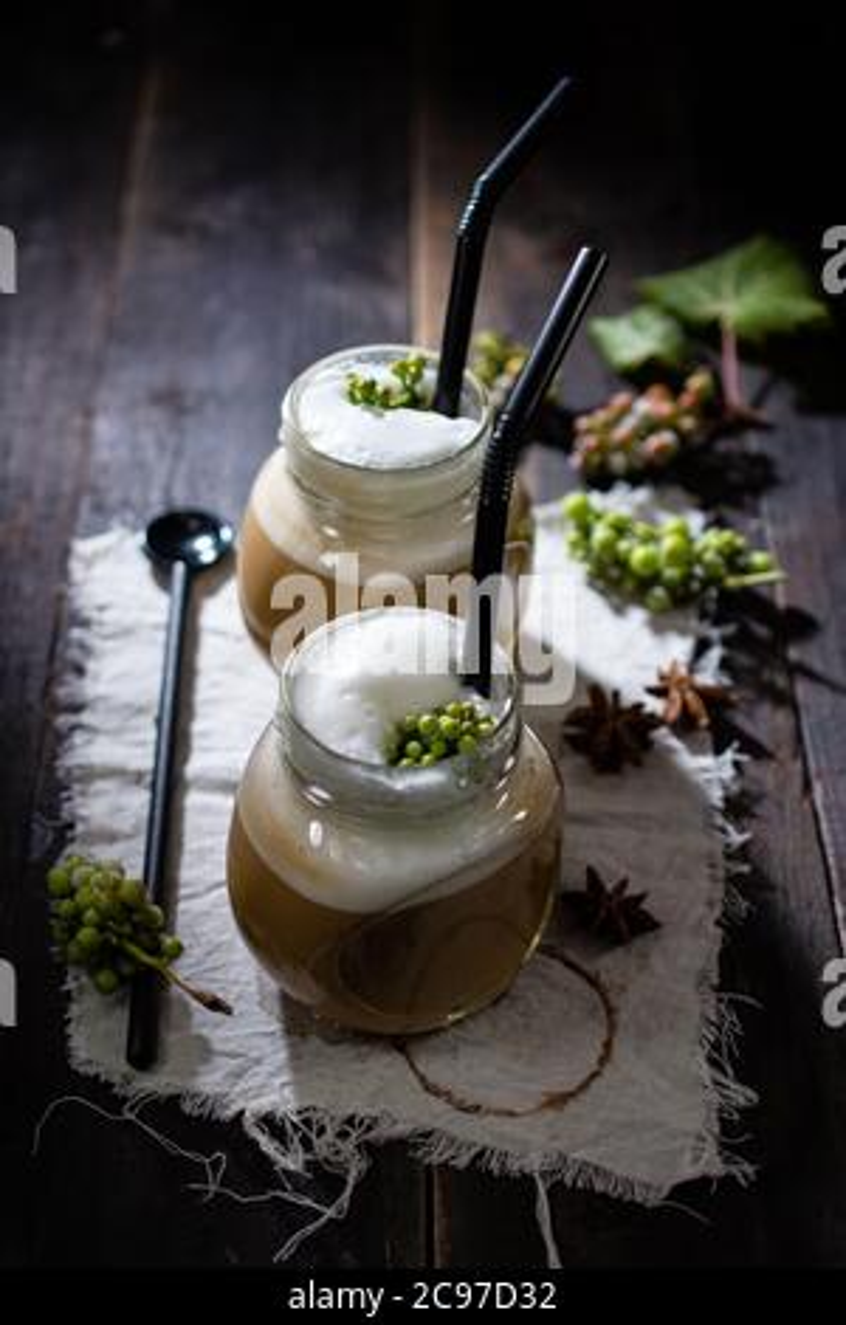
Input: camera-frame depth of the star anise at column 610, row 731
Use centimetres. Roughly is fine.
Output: 75 centimetres
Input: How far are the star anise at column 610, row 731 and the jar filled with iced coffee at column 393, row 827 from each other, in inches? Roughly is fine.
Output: 5 inches
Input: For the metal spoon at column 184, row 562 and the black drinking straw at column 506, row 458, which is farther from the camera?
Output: the metal spoon
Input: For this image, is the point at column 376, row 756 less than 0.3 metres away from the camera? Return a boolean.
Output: false
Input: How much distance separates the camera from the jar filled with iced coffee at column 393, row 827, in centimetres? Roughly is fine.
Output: 64 centimetres
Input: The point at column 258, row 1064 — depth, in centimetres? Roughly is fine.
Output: 68 centimetres
